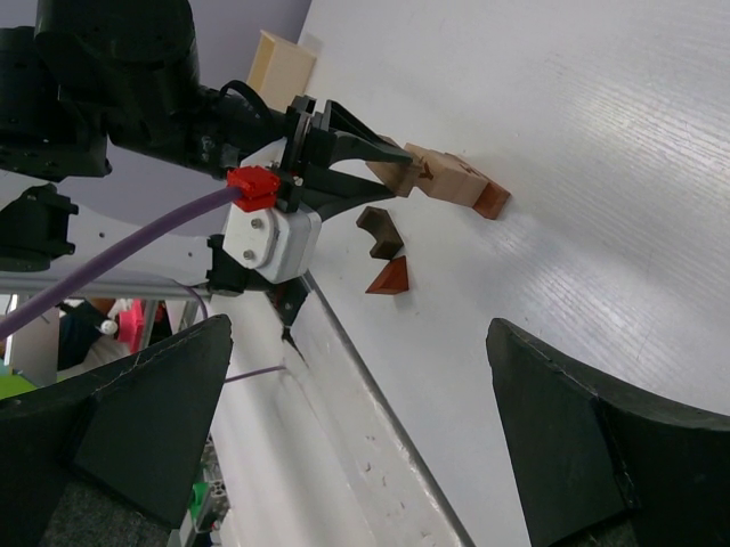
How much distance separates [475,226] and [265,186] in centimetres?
27.5

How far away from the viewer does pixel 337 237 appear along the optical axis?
64.0 centimetres

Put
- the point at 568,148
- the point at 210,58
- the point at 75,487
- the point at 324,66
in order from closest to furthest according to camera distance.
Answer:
1. the point at 75,487
2. the point at 568,148
3. the point at 324,66
4. the point at 210,58

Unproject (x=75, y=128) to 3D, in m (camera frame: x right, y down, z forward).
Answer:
(-0.176, -0.084, 0.261)

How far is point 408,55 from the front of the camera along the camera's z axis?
544 mm

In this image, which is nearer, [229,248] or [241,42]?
[229,248]

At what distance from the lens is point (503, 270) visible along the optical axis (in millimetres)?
410

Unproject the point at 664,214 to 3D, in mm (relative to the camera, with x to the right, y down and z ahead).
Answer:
(201, -39, 307)

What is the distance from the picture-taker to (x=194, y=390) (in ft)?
0.393

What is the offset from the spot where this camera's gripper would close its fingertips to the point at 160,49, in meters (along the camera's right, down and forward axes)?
(-0.097, -0.124, 0.062)

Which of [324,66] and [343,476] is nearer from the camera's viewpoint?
[343,476]

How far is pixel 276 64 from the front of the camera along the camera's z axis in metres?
0.711

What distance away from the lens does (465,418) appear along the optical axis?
0.430 meters

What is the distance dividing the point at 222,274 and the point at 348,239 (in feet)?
0.638

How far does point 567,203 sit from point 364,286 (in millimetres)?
284

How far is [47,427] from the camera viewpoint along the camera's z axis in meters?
0.067

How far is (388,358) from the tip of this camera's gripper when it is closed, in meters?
0.390

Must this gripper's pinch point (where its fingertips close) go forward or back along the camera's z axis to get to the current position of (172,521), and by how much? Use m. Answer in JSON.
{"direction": "back", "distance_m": 0.041}

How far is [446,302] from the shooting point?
46.3 cm

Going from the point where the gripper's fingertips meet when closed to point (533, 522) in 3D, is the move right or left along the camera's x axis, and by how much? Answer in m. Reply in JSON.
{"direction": "right", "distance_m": 0.043}

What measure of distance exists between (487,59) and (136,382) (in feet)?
1.485

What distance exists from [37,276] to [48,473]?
665 millimetres

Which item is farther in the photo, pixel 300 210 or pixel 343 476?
pixel 343 476

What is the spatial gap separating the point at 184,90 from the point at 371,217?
0.314 m

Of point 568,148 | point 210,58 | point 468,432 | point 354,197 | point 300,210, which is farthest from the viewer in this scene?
point 210,58

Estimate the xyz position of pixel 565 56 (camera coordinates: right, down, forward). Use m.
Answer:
(0.162, -0.182, 0.377)

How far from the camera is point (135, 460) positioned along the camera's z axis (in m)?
0.091
